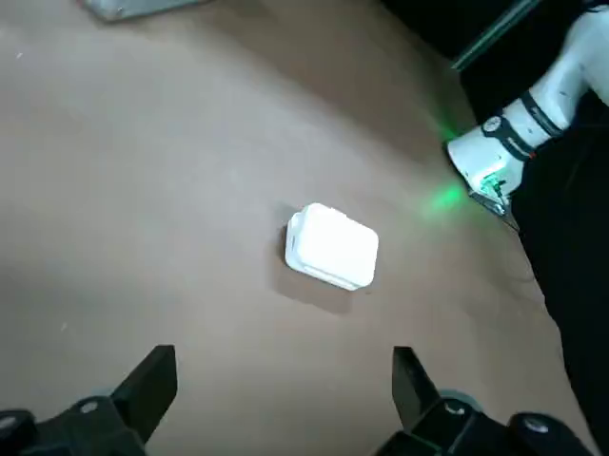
Is the white box or is the spot at pixel 422,442 the farther one from the camera?
Answer: white box
